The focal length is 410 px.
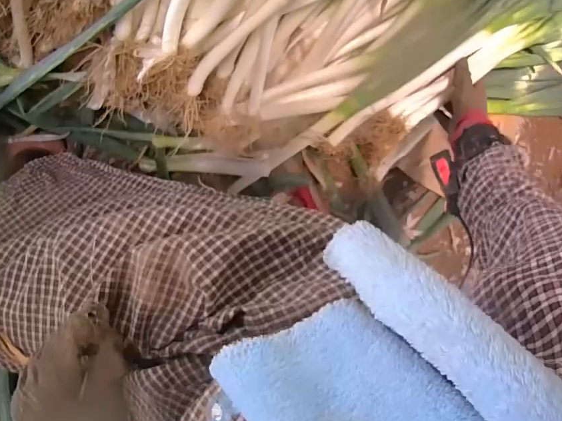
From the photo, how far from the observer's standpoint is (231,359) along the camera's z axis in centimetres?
16.3

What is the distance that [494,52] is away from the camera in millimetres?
535

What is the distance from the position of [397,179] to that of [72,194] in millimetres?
567

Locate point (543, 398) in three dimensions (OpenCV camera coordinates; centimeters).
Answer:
(7.3, 5.0, 8.8)

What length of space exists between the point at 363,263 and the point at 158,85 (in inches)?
13.81

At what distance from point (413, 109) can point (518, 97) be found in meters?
0.325

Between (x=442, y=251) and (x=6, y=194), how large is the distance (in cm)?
84.0

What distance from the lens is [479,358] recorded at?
105 millimetres

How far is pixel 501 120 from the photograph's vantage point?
748mm

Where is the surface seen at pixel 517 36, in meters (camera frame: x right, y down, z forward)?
(0.377, -0.285, 0.534)

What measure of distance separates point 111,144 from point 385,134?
0.457m

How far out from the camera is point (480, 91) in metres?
0.537

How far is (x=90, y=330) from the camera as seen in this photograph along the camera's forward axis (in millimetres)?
236

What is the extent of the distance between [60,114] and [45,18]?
0.857 feet

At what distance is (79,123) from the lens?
609mm

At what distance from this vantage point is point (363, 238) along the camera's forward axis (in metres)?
0.162

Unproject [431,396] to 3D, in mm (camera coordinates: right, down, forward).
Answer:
(51, 62, 121)

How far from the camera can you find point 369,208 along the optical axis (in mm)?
777
